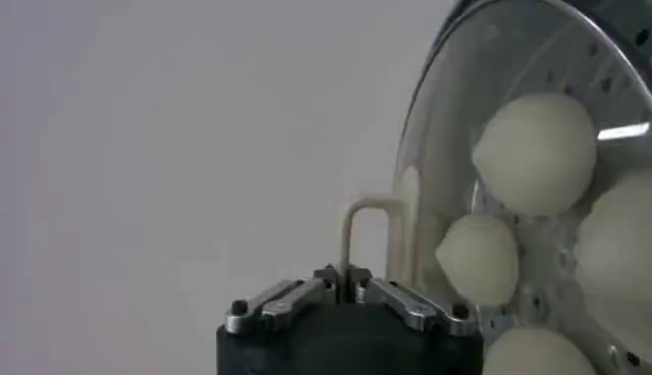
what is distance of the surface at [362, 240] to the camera about 55.8 cm
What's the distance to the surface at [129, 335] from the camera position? about 55.6 cm
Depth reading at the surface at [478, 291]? about 25.0 cm
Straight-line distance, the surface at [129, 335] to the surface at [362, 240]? about 41.8 cm
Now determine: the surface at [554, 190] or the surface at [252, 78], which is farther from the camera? the surface at [252, 78]
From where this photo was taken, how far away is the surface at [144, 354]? about 55.9 cm
